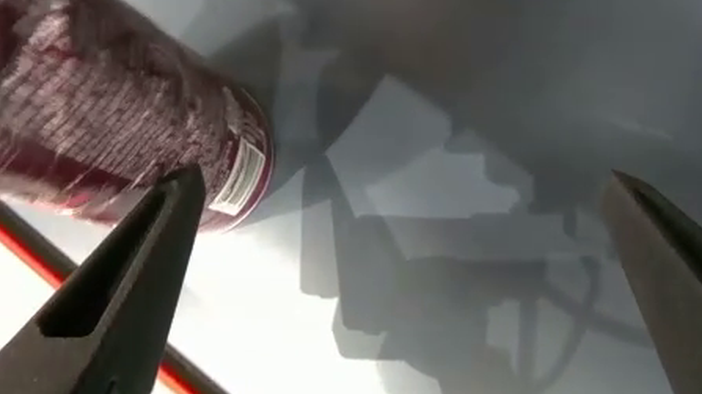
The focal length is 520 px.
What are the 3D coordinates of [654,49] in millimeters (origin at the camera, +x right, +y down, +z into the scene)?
(129, -63, 213)

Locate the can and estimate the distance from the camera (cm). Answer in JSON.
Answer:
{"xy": [73, 90], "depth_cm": 10.1}

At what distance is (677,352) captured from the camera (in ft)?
0.302

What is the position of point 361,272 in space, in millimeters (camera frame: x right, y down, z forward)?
(5, 30, 208)

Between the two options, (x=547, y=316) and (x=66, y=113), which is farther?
(x=547, y=316)

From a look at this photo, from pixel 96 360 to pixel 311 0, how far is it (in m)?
0.190

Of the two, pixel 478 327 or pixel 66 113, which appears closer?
pixel 66 113

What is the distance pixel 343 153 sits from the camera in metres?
0.218

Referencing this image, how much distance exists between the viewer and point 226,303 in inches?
8.32

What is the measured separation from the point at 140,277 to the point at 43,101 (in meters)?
0.039

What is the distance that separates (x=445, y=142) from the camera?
215 millimetres

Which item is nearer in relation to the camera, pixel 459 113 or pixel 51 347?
pixel 51 347

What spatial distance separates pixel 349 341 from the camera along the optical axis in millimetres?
205

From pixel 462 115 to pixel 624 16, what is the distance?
0.083 metres

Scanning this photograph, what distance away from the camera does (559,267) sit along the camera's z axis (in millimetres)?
202

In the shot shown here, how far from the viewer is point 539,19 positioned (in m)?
0.220

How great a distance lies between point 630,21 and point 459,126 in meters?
0.088

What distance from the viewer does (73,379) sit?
7.2cm
